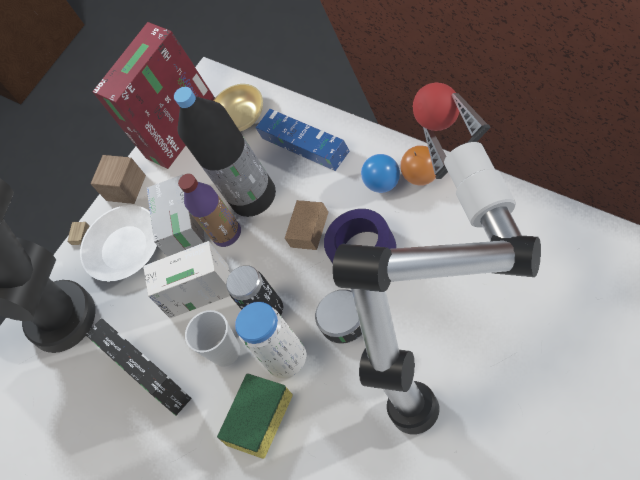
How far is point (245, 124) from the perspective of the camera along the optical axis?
214.7cm

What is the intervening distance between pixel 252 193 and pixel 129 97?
0.274m

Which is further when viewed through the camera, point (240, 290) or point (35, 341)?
point (35, 341)

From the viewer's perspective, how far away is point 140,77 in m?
2.004

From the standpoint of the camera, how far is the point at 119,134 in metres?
3.219

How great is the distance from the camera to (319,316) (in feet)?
6.087

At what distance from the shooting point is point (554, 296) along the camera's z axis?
178.2cm

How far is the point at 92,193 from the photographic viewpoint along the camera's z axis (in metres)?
3.142

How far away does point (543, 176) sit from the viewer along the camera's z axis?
2.635 m

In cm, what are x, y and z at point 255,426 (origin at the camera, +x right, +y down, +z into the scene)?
(-10.1, 29.2, 178.9)

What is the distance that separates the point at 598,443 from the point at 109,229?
97.3 cm

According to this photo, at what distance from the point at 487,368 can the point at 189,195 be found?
56.8 centimetres

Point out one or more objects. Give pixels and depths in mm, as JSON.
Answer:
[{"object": "cup", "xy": [210, 335], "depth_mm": 1912}, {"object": "block", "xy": [77, 232], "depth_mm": 2130}]

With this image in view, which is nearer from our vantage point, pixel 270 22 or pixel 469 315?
pixel 469 315

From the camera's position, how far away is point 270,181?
2.032m

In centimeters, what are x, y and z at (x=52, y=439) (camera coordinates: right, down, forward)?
(-45.4, 33.9, 194.2)

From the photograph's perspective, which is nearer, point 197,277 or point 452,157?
point 452,157

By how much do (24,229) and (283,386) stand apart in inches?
61.70
